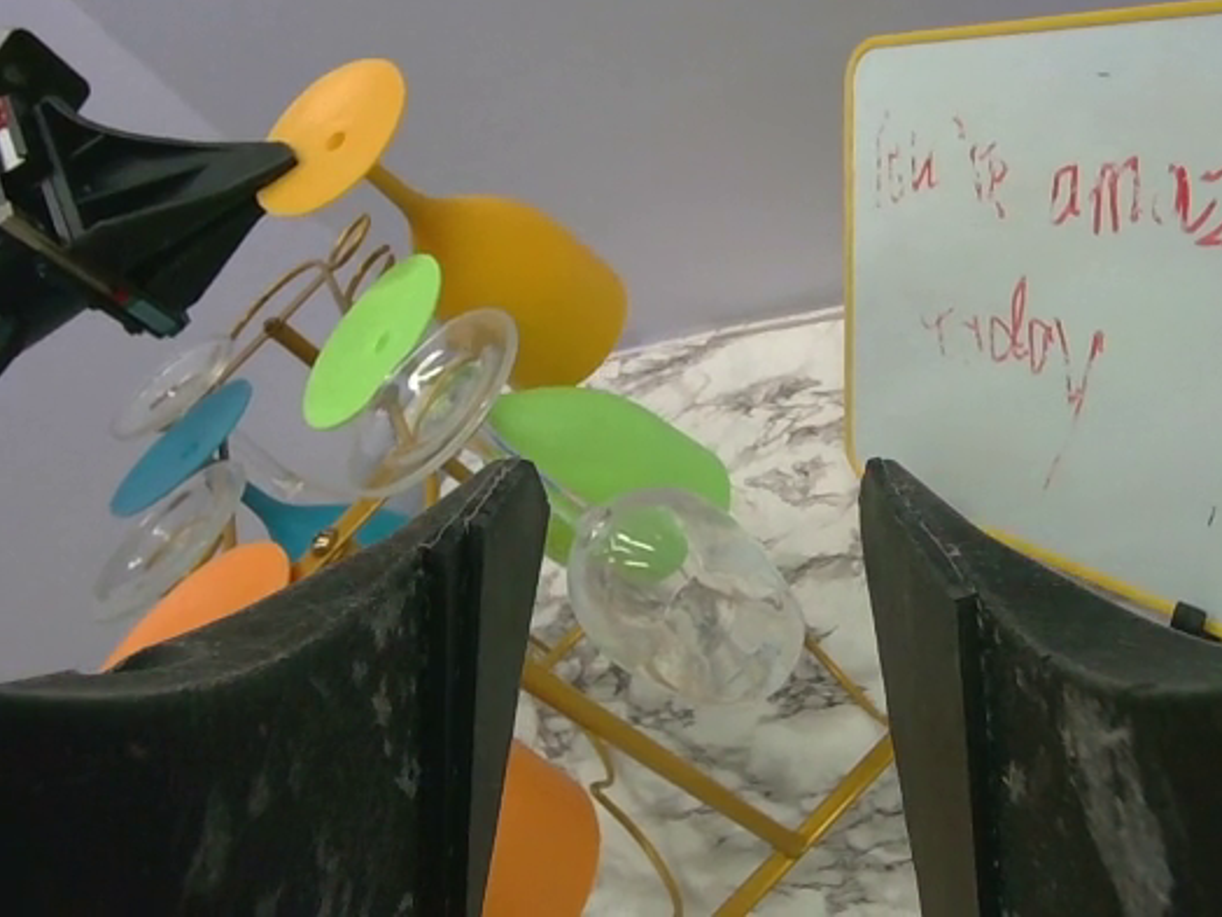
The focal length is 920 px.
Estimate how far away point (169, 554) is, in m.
0.314
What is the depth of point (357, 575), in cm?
9.5
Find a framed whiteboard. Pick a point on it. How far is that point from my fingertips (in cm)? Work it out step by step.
Where the fingertips would meet: pixel (696, 483), depth ≈ 14.9 cm
Framed whiteboard: pixel (1157, 241), depth ≈ 41.1 cm
Forward = object depth - fingertip depth = 41.1 - 14.9 = 26.2 cm
Right of the fingertips ≈ 19.8 cm
Down from the fingertips ≈ -7.5 cm
Straight-line distance = sqrt(forward^2 + right^2 + down^2) = sqrt(26.2^2 + 19.8^2 + (-7.5)^2) = 33.7 cm
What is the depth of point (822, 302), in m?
0.802
